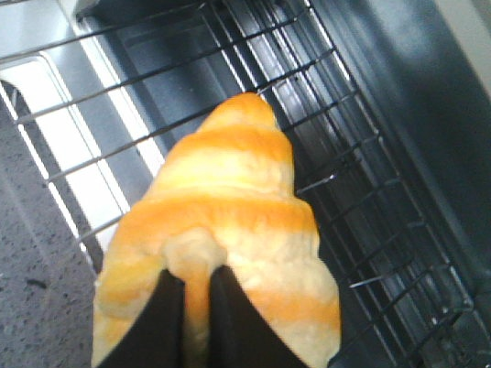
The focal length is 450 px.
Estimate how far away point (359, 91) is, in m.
0.30
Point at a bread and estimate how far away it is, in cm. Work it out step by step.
Pixel: (219, 206)
Opposite edges: (105, 262), (316, 228)
Size in the image = sqrt((316 - 105)^2 + (262 - 228)^2) = 214 px
Physical size: about 6.0 cm
Distance from the camera = focal length * physical size / size in the image = 450 * 6.0 / 214 = 12.6 cm
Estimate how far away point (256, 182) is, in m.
0.13
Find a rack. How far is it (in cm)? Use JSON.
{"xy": [257, 35], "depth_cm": 27.0}
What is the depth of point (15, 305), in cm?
21.1
